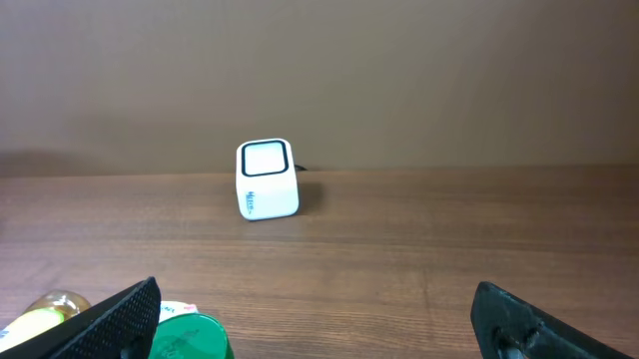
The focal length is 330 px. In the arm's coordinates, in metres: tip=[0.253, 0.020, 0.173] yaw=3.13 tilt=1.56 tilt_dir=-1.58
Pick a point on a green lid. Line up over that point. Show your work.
Green lid: at (185, 337)
Where the gripper would land: below the picture
Error right in the picture ≈ -0.088 m
Error up in the picture ≈ 0.066 m
Picture right, in the arm's axes = (cos(yaw), sin(yaw)) = (cos(3.13), sin(3.13)) = (-1.000, 0.012)
Picture up, in the arm's axes = (-sin(yaw), cos(yaw)) = (-0.012, -1.000)
Move = error right × picture right + error up × picture up = -0.088 × (-1.000, 0.012) + 0.066 × (-0.012, -1.000) = (0.087, -0.067) m
Target = tip + move = (0.253, 0.020) + (0.087, -0.067) = (0.340, -0.047) m
Length of the move = √(0.087² + (-0.067)²) = 0.110 m
Lined up before the move (within 0.02 m)? 0.110 ≥ 0.02, so no
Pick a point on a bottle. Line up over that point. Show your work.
Bottle: at (39, 317)
Where the gripper would land: below the picture
Error right in the picture ≈ -0.262 m
Error up in the picture ≈ 0.135 m
Picture right, in the arm's axes = (cos(yaw), sin(yaw)) = (cos(3.13), sin(3.13)) = (-1.000, 0.012)
Picture up, in the arm's axes = (-sin(yaw), cos(yaw)) = (-0.012, -1.000)
Move = error right × picture right + error up × picture up = -0.262 × (-1.000, 0.012) + 0.135 × (-0.012, -1.000) = (0.260, -0.138) m
Target = tip + move = (0.253, 0.020) + (0.260, -0.138) = (0.513, -0.118) m
Length of the move = √(0.260² + (-0.138)²) = 0.294 m
Lined up before the move (within 0.02 m)? 0.294 ≥ 0.02, so no
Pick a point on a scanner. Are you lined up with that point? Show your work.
Scanner: at (267, 179)
Where the gripper would land: below the picture
Error right in the picture ≈ -0.084 m
Error up in the picture ≈ 0.363 m
Picture right, in the arm's axes = (cos(yaw), sin(yaw)) = (cos(3.13), sin(3.13)) = (-1.000, 0.012)
Picture up, in the arm's axes = (-sin(yaw), cos(yaw)) = (-0.012, -1.000)
Move = error right × picture right + error up × picture up = -0.084 × (-1.000, 0.012) + 0.363 × (-0.012, -1.000) = (0.080, -0.364) m
Target = tip + move = (0.253, 0.020) + (0.080, -0.364) = (0.333, -0.344) m
Length of the move = √(0.080² + (-0.364)²) = 0.373 m
Lined up (within 0.02 m)? 0.373 ≥ 0.02, so no
